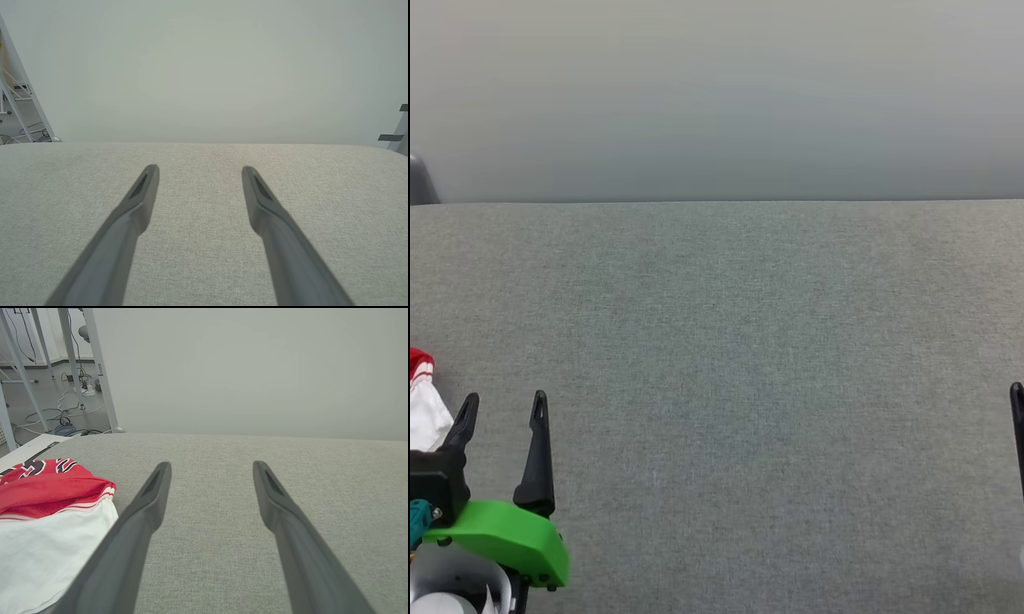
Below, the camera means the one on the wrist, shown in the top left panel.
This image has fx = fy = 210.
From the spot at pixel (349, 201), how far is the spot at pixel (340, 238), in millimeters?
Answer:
75 millimeters
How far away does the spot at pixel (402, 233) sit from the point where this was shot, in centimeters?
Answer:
26.0 centimeters
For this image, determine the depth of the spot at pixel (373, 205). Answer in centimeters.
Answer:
29.9 centimeters
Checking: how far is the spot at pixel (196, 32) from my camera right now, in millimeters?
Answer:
539 millimeters
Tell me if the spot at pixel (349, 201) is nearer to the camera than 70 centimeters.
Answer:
Yes
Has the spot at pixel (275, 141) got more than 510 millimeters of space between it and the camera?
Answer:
Yes
